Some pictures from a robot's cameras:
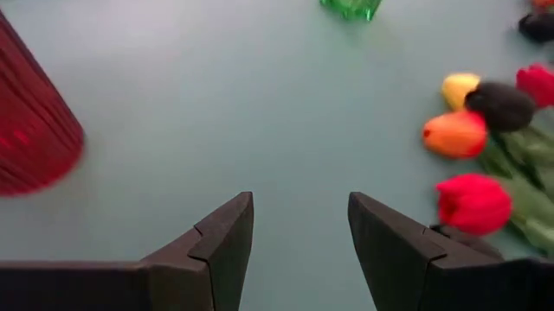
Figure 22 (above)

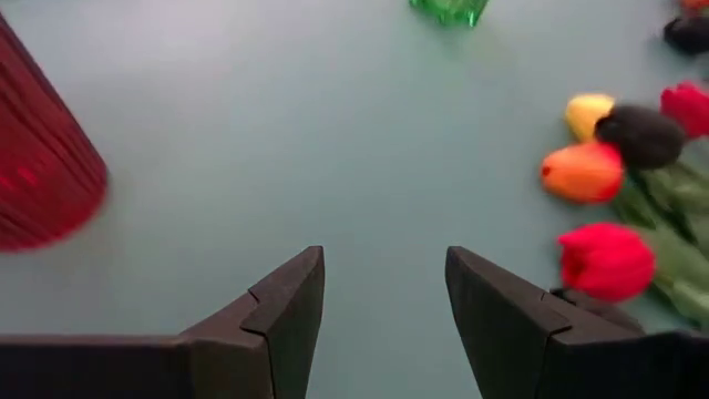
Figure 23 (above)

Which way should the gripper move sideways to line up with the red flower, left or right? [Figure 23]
right
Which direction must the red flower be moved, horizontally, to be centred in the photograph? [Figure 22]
left
